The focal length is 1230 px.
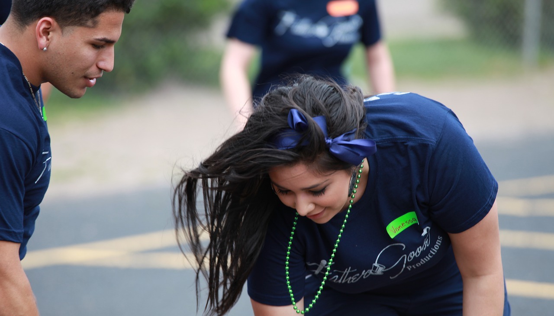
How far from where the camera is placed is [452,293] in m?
4.63

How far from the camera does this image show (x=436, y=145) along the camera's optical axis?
12.0 ft

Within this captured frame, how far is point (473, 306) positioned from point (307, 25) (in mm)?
2511

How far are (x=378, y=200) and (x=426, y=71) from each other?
49.9 feet

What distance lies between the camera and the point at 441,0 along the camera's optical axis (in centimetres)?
2186

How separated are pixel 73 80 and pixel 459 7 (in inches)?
682

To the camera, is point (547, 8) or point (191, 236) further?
point (547, 8)

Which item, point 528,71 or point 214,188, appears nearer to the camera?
point 214,188

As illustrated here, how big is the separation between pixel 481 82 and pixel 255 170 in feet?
48.9

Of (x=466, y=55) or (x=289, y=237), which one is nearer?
(x=289, y=237)

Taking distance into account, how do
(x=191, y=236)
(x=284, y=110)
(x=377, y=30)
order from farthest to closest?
(x=377, y=30) > (x=191, y=236) > (x=284, y=110)

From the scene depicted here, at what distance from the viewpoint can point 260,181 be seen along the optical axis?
3875 millimetres

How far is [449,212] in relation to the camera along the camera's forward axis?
149 inches

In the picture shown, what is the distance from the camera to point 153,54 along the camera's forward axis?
16.3 m

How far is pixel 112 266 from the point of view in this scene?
857cm

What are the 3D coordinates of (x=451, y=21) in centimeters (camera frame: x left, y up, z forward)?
(-301, 235, 2119)

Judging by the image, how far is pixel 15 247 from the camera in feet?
10.7

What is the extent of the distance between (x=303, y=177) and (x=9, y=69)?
91 cm

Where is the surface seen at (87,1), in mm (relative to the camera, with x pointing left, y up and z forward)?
(508, 420, 3297)

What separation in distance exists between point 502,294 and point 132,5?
1.56m

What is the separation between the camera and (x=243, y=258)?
13.6 feet

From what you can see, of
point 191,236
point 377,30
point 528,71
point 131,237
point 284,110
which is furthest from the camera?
point 528,71

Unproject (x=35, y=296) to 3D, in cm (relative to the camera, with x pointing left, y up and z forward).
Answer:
(154, -88, 782)
